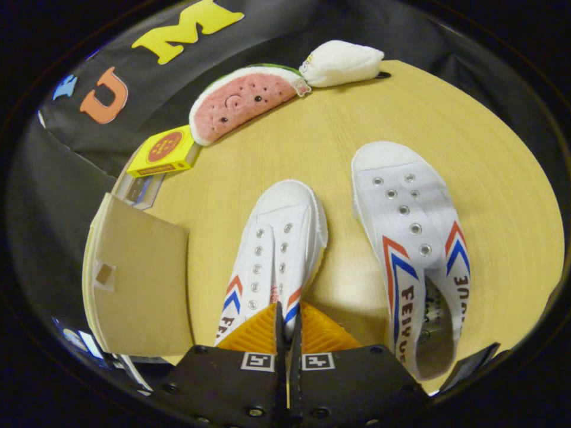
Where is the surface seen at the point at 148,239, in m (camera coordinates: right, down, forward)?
(-0.211, 0.043, 0.237)

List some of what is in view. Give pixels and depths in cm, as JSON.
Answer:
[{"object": "storage box", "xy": [140, 279], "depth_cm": 19.3}, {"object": "table", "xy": [325, 131], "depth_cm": 27.3}]

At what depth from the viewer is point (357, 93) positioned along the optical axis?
0.286 m

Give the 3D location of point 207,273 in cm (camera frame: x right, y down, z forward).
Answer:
(-11.6, 9.9, 25.4)

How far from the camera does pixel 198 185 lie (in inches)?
14.82

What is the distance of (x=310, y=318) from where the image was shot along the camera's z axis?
111mm

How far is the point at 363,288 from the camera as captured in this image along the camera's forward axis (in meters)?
0.153

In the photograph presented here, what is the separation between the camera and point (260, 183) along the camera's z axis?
283 mm

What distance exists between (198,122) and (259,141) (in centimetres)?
17.0

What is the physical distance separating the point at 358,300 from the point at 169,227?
30.6cm

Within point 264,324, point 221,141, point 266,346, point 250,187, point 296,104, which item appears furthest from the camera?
point 221,141

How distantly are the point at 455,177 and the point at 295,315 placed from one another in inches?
8.64

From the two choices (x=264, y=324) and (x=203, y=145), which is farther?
(x=203, y=145)

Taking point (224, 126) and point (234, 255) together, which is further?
point (224, 126)

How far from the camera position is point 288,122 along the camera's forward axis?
1.078 feet

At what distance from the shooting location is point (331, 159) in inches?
9.42

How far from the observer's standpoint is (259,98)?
0.328 metres

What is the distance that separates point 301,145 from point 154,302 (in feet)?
1.146
